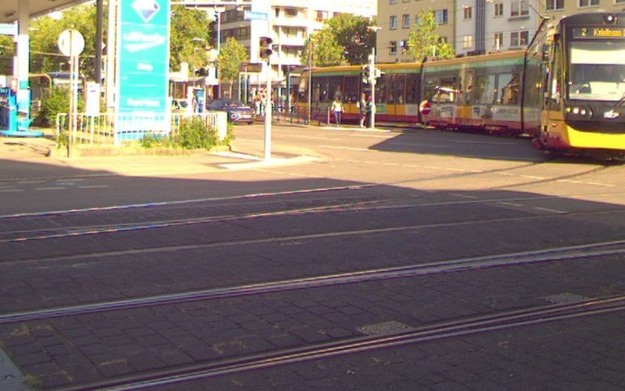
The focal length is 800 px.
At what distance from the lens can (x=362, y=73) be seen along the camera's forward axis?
133ft

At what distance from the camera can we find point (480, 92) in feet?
110

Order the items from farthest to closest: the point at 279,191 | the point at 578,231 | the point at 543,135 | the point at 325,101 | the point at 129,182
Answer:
1. the point at 325,101
2. the point at 543,135
3. the point at 129,182
4. the point at 279,191
5. the point at 578,231

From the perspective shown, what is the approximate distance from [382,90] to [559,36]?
24260 mm

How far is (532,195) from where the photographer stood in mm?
11405

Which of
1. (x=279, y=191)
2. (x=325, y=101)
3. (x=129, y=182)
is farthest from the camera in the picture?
(x=325, y=101)

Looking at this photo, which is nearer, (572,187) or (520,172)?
(572,187)

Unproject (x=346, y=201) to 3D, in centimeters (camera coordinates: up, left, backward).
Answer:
(-6, -41, -1031)

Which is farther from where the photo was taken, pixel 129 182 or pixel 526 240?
pixel 129 182

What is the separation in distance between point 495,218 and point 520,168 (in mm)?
6923

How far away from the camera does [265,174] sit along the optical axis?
14.0 meters

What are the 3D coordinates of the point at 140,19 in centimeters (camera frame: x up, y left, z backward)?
(419, 430, -1923)

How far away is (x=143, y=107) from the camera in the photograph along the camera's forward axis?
767 inches

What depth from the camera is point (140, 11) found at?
19.2 m

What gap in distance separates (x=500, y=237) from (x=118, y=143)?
478 inches

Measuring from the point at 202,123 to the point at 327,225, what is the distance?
38.7ft

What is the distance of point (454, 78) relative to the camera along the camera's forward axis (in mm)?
36737

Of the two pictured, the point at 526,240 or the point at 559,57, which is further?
the point at 559,57

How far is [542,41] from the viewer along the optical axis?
19.2m

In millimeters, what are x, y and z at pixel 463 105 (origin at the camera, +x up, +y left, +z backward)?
(3873, -6577, -35414)

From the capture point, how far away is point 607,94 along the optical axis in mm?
18448

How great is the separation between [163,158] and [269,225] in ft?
30.3

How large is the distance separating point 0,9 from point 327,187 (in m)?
26.4
